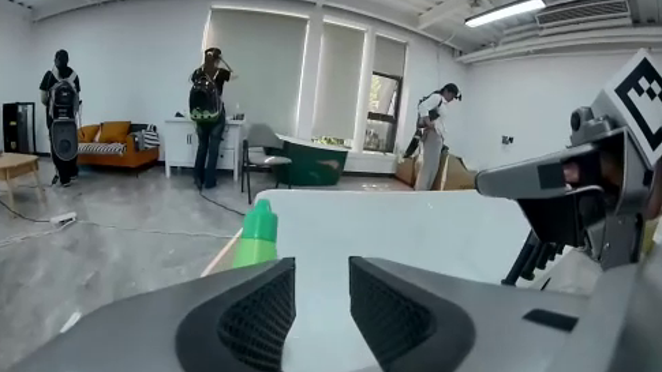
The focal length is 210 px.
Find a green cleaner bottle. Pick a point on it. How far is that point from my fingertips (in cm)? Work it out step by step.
Where the fingertips would meet: at (336, 254), depth ≈ 11.0 cm
Green cleaner bottle: at (258, 239), depth ≈ 15.1 cm
Forward = object depth − fingertip depth = 15.1 − 11.0 = 4.1 cm
Right of the fingertips ≈ -5.7 cm
Down from the fingertips ≈ 0.9 cm
Straight-line distance = √(forward² + right² + down²) = √(4.1² + (-5.7)² + 0.9²) = 7.1 cm
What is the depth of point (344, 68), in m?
3.117
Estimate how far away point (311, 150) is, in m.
2.507
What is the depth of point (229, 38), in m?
2.637
